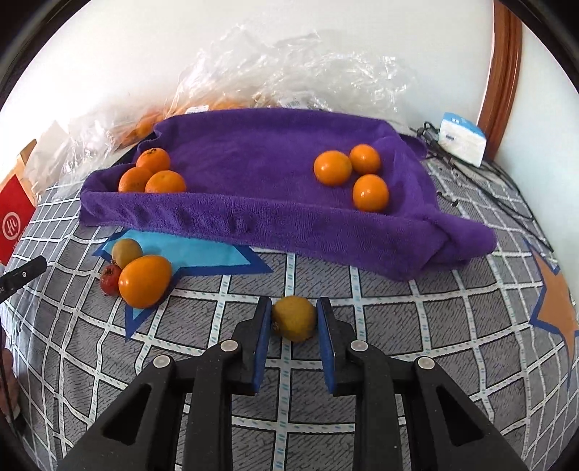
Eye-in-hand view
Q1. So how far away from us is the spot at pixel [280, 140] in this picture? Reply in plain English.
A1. 0.261 meters, roughly.

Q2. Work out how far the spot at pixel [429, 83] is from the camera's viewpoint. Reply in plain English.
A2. Around 0.311 meters.

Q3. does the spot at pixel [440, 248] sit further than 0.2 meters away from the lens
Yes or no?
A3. no

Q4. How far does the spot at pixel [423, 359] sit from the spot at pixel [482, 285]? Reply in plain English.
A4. That's roughly 0.120 meters.

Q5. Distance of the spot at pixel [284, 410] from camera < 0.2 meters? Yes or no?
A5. yes

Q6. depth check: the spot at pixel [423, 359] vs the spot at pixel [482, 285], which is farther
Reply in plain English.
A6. Looks like the spot at pixel [482, 285].

